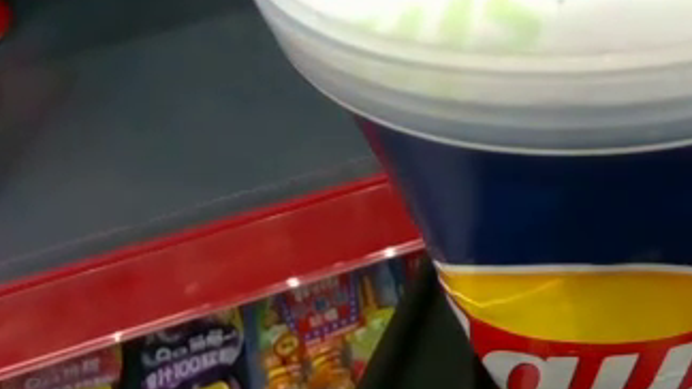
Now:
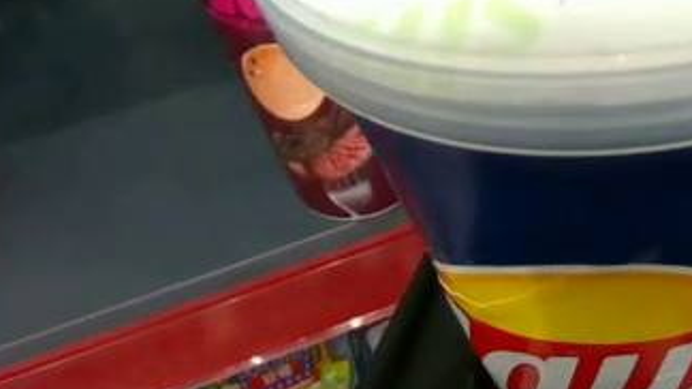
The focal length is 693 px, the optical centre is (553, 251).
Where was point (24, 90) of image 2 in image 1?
[88, 7]
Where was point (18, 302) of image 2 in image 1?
[72, 206]
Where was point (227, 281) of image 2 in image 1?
[274, 195]
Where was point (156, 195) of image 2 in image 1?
[210, 110]
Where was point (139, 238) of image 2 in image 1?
[191, 151]
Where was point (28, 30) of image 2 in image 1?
out of view
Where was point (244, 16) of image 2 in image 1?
out of view
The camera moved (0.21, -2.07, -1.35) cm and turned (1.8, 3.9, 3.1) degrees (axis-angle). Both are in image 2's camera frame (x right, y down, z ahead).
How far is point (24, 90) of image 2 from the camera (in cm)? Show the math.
Same point in image 1: (88, 7)
Lens distortion: small
With the camera's turn undone = (88, 7) rotated by (-1.8, -3.9, -3.1) degrees = (9, 47)
Shift in y = 47 - 90 = -43 px
Pixels from centre = 47 - 251 = -204 px
Depth = (focal length · move down - pixels from centre · move ahead) / shift = (693 · (-2.07) - (-204) · (-1.35)) / (-43) = (-1434.51 - 275.4) / (-43) = -1709.91 / (-43) = 39.8 cm
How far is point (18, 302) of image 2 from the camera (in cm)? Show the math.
Same point in image 1: (72, 206)
Lens distortion: small
With the camera's turn undone = (72, 206) rotated by (-1.8, -3.9, -3.1) degrees = (-2, 255)
Shift in y = 255 - 302 = -47 px
Pixels from centre = 255 - 251 = 4 px
Depth = (focal length · move down - pixels from centre · move ahead) / shift = (693 · (-2.07) - 4 · (-1.35)) / (-47) = (-1434.51 - (-5.4)) / (-47) = -1429.11 / (-47) = 30.4 cm
